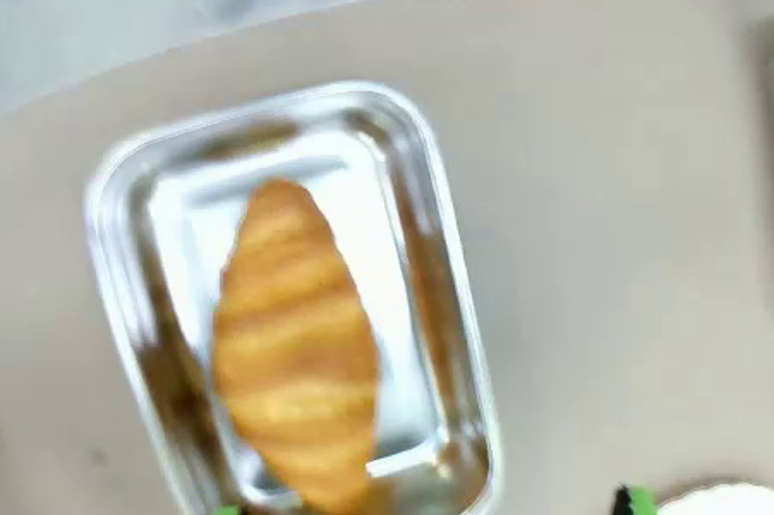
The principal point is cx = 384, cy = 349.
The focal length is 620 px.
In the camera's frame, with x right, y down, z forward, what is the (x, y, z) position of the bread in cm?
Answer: (-3.4, 0.0, 23.3)
